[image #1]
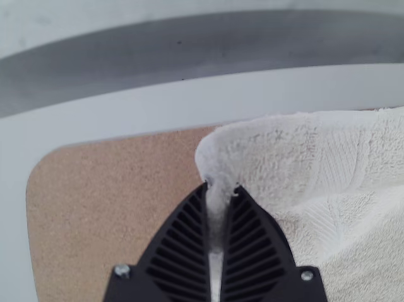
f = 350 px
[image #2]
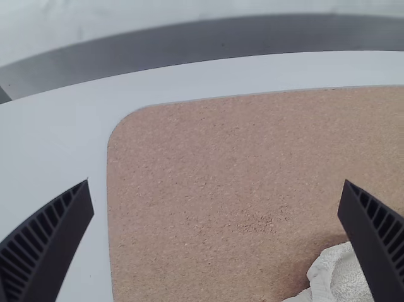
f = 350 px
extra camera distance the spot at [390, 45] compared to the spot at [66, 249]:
609 mm
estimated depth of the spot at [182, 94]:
325 mm
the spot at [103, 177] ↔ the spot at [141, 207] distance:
47 mm
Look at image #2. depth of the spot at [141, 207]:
285 mm
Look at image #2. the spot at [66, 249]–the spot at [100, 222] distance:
191 mm
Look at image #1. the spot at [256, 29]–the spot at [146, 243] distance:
510 mm
